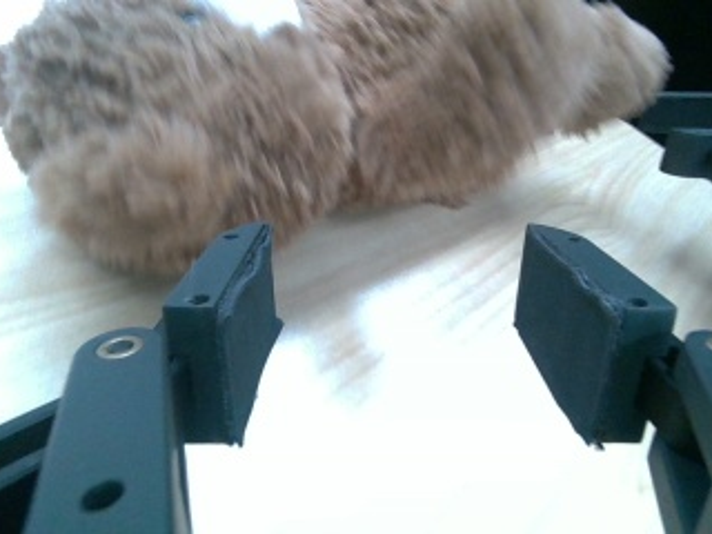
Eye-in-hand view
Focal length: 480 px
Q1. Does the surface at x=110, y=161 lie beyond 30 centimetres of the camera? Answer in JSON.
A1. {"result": false}

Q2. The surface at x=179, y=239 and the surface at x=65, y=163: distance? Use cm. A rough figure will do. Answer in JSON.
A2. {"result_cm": 4}

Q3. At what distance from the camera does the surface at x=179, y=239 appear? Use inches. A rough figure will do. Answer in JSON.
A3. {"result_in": 7}

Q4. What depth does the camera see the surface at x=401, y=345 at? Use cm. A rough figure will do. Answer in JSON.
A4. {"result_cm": 23}

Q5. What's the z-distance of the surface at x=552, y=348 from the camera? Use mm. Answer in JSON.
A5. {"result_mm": 95}

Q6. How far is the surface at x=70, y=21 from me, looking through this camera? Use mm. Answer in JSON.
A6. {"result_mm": 160}

